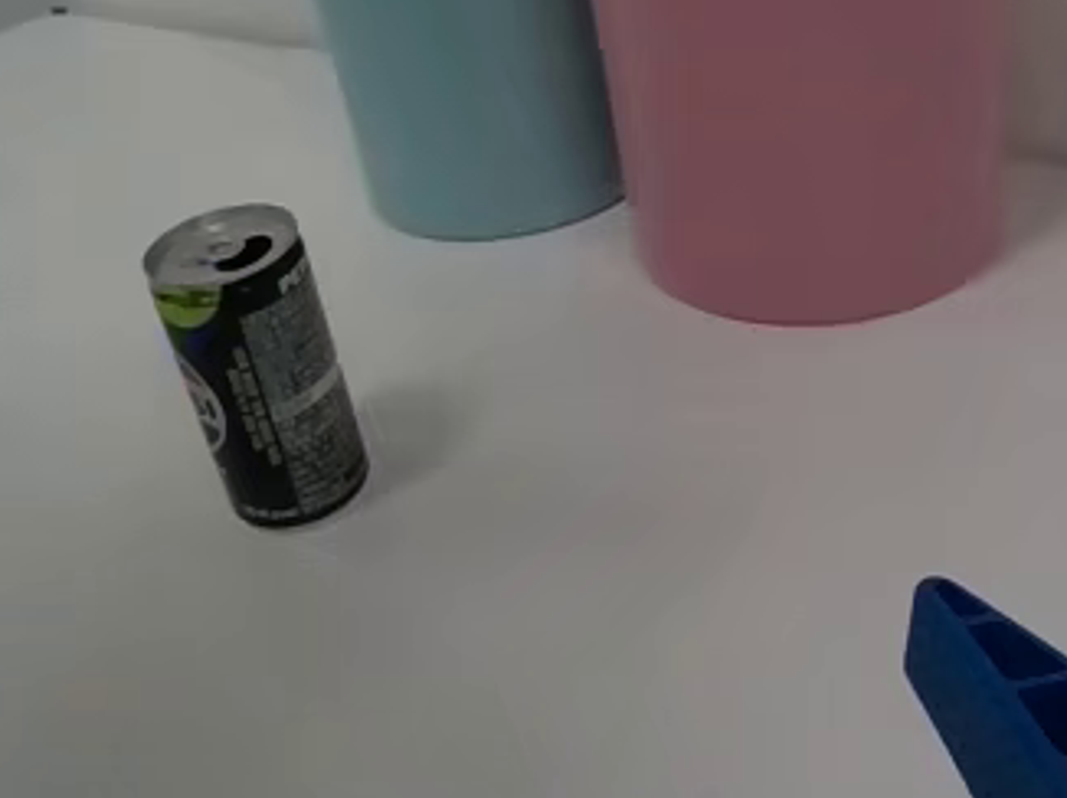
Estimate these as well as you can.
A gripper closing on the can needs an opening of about 4.9 cm.
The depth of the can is 41.5 cm.
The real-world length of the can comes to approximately 11.1 cm.
